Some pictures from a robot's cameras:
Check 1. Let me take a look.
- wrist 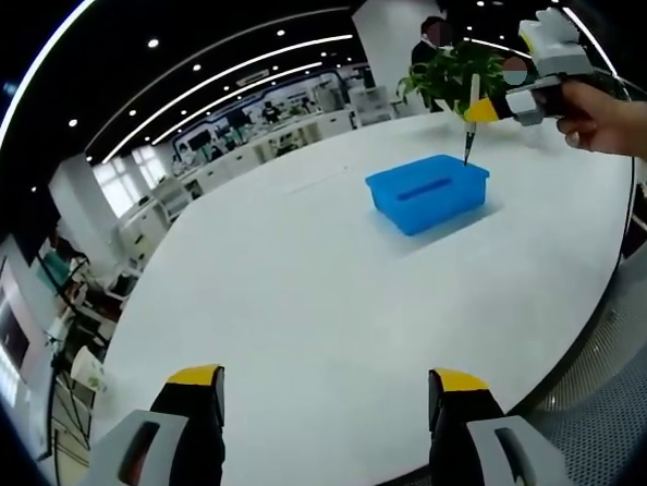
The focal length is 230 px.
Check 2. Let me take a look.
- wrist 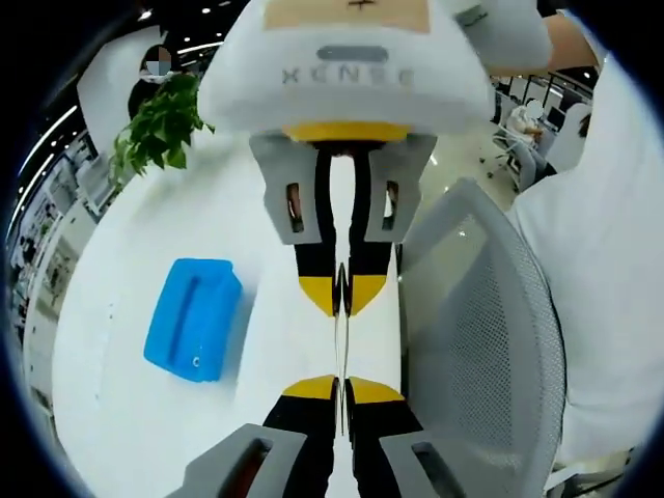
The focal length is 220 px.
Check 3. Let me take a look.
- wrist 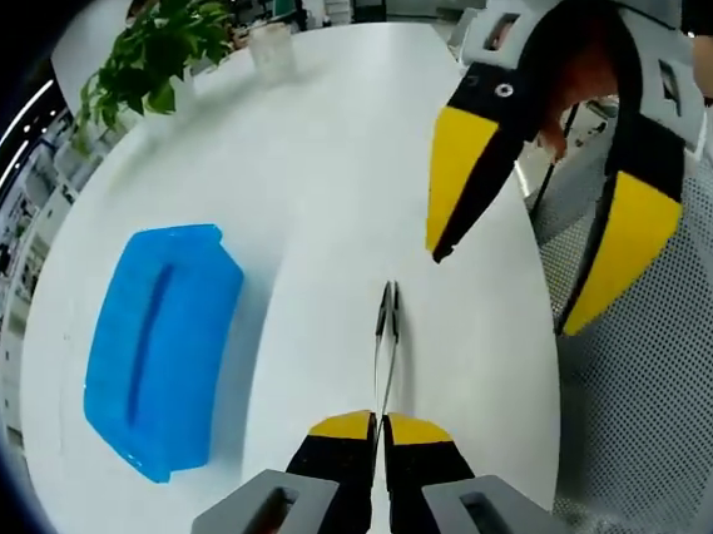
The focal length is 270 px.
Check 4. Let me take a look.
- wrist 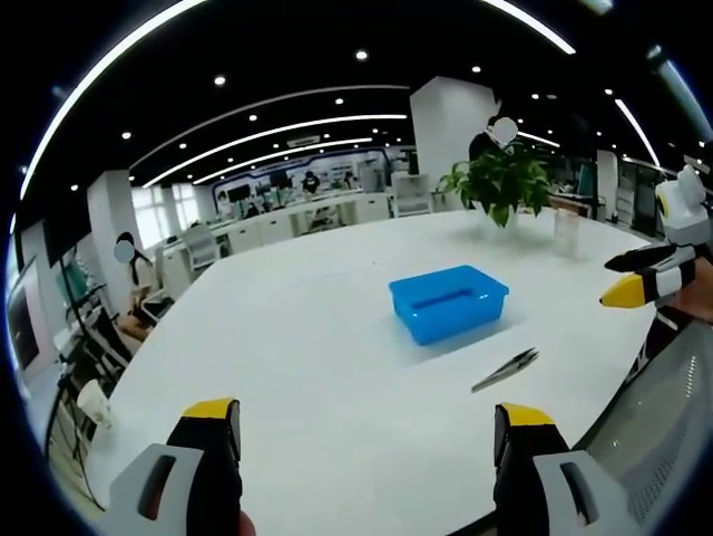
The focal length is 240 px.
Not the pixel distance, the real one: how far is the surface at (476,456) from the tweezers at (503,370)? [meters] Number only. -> 0.125
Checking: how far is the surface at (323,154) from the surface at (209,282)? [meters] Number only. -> 5.010
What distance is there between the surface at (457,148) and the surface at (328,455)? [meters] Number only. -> 3.447
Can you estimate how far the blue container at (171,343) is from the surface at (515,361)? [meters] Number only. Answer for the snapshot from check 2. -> 0.442
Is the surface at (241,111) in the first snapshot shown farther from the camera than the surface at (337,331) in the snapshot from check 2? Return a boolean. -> True
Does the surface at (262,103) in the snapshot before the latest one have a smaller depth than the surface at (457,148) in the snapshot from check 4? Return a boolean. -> True
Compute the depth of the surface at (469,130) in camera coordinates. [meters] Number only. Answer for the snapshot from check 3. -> 0.062
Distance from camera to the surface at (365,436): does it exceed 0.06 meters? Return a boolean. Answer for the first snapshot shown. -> True
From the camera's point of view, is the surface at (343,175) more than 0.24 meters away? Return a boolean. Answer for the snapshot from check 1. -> True
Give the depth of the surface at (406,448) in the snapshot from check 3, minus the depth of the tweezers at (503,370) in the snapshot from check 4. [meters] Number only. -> -0.182
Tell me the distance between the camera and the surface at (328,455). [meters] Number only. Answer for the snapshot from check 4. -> 0.190
